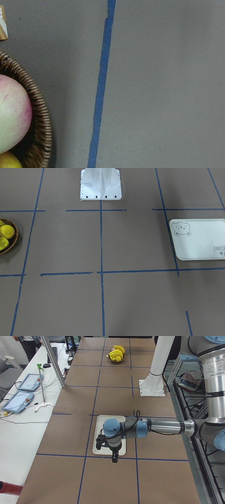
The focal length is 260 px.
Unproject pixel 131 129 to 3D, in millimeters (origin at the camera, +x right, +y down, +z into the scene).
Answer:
(25, 59, 346)

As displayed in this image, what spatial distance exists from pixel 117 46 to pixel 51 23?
88mm

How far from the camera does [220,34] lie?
1.090 ft

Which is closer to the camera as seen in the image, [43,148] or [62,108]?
[43,148]

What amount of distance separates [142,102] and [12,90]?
15.7 cm

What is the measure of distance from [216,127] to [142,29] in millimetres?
159

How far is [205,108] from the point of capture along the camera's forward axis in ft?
1.126

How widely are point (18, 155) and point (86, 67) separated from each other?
0.446 feet

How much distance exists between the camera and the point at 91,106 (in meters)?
0.343

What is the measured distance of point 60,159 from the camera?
1.148 ft

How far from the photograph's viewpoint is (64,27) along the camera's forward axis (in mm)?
332

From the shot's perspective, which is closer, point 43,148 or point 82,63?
point 43,148

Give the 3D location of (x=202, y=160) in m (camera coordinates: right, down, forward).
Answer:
(0.119, 0.101, 0.351)

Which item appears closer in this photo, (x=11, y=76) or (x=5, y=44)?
(x=11, y=76)

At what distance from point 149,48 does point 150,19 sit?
3.8 cm

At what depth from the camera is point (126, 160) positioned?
35.1cm

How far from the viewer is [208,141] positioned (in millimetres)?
348

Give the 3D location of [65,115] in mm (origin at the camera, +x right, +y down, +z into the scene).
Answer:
(-61, 40, 344)

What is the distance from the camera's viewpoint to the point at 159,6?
0.329 m

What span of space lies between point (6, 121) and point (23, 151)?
3.05 inches

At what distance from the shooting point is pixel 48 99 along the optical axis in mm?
342
